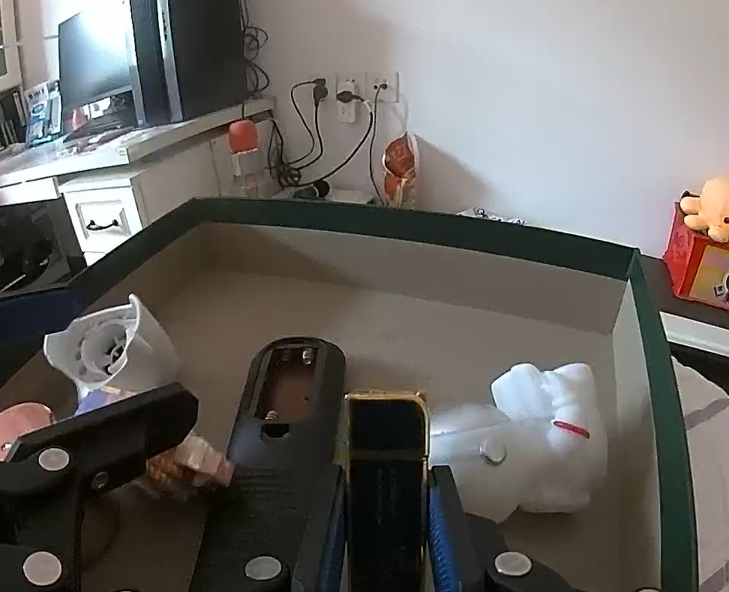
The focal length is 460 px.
Q: is the spot at (400,471) further away than 5cm from cam
A: Yep.
Q: Find the real distance, not the image one, between the spot at (316,333) and the spot at (165,6). I need it in cm.
A: 100.7
Q: Is the spot at (613,353) nearer than 48cm to the camera or not?
A: Yep.
Q: Checking: how far is the spot at (562,42) from the spot at (613,353) in cm?
A: 95.9
